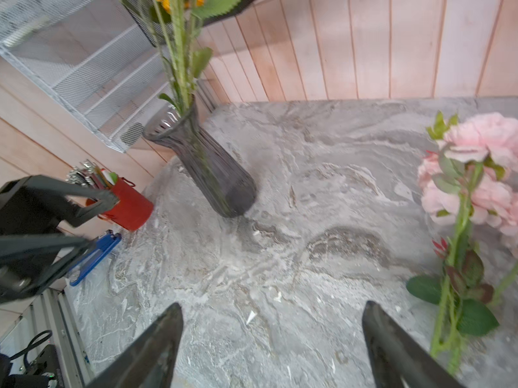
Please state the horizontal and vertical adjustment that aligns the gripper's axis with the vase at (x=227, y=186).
The gripper should go 9.2 cm left and 8.7 cm down.
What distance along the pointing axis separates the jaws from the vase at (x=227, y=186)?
Close to 30.5 cm.
